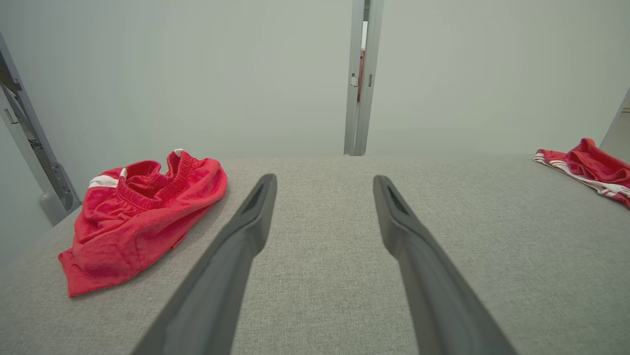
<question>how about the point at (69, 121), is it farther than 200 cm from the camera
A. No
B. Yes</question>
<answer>A. No</answer>
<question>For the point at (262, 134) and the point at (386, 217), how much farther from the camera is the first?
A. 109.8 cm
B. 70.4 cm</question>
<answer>B. 70.4 cm</answer>
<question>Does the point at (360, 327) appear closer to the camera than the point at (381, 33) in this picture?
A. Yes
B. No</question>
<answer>A. Yes</answer>
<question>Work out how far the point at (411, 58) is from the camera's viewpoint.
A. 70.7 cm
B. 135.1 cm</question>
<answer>A. 70.7 cm</answer>
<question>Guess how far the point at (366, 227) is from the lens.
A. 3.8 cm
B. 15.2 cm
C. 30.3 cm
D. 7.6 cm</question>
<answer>C. 30.3 cm</answer>
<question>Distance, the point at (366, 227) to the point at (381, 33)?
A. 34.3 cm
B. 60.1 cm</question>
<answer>B. 60.1 cm</answer>
